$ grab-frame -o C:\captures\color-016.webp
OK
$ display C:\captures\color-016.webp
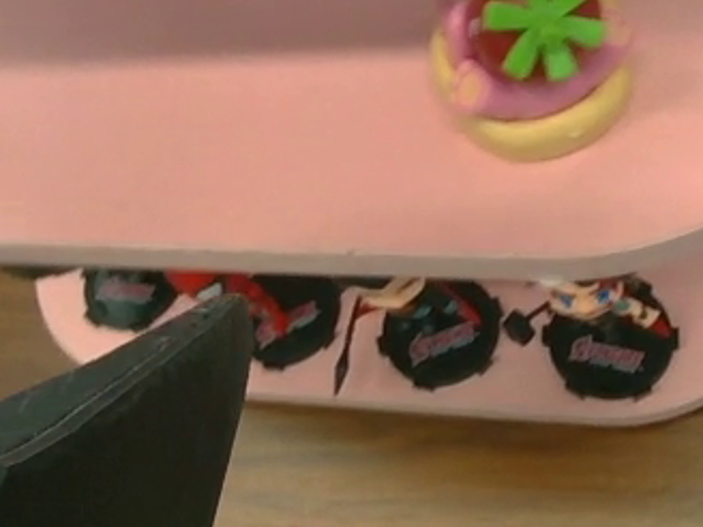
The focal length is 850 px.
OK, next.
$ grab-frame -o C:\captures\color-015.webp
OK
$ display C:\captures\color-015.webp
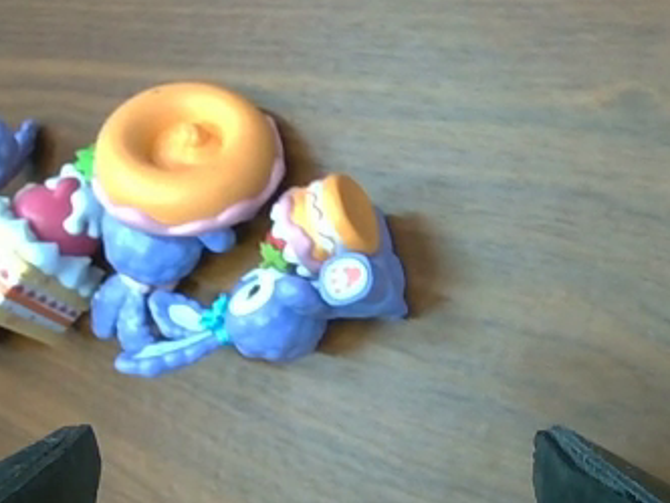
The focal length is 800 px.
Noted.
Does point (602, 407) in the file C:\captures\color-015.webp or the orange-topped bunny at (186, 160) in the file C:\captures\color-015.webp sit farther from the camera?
The orange-topped bunny at (186, 160) in the file C:\captures\color-015.webp
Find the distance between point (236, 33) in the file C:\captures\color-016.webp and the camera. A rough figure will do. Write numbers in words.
Two hundred seventy-five millimetres
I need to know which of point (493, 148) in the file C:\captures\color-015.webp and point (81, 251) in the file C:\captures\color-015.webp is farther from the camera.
Point (81, 251) in the file C:\captures\color-015.webp
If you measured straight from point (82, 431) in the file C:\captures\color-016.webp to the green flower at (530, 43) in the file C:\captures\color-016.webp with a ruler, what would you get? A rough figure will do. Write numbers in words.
One hundred twenty-six millimetres
